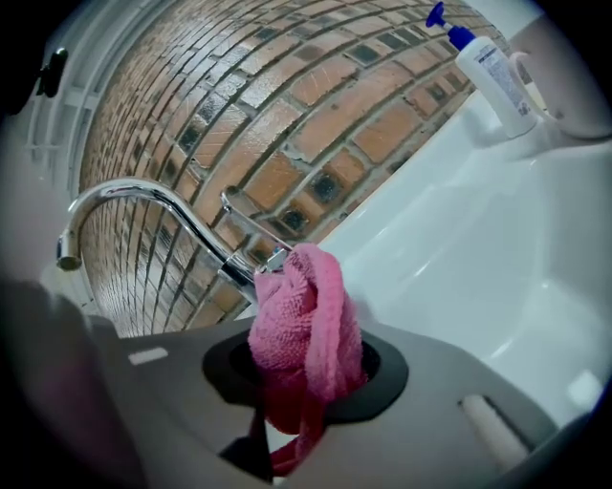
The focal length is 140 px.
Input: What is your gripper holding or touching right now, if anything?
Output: My gripper appears to be holding a pink cloth.
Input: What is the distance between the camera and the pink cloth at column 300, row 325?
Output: 65 millimeters
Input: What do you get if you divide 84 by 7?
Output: You get 12.
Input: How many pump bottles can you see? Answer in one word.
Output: One
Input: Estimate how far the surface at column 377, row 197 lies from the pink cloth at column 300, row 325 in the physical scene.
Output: 164 millimeters
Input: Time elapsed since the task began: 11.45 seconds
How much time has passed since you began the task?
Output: 11.45 seconds have passed since I began the task.
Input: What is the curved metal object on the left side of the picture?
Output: It is a chrome faucet.
